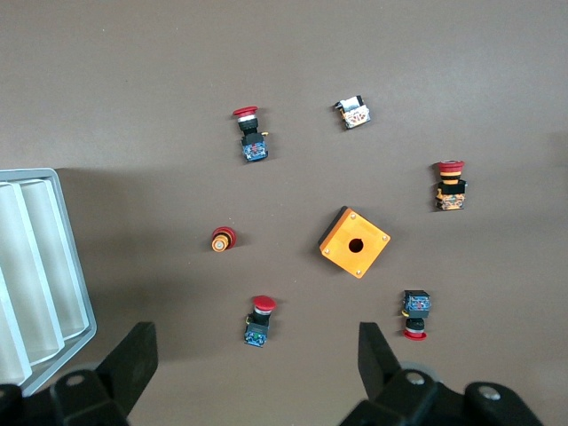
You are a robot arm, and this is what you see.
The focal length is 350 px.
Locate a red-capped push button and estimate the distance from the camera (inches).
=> column 257, row 321, 22.2 in
